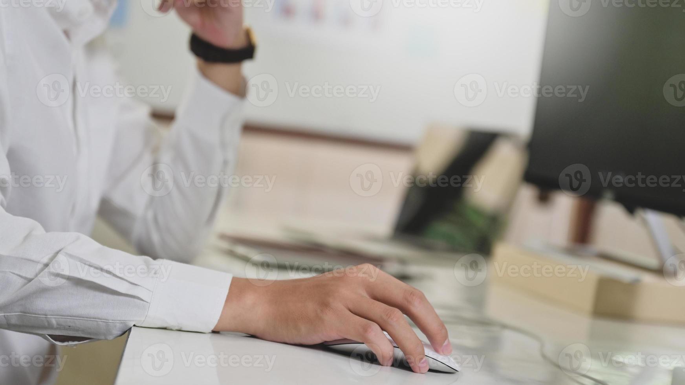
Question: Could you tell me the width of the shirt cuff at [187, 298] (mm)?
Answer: Approximately 72 millimeters

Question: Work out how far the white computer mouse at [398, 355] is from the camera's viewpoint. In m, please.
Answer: Approximately 0.637 meters

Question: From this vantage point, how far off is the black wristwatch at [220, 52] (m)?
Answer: Approximately 0.970 meters

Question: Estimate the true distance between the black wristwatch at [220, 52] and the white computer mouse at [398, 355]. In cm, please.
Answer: Approximately 45.4 centimeters

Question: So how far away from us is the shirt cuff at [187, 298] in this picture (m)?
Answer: Approximately 0.644 meters

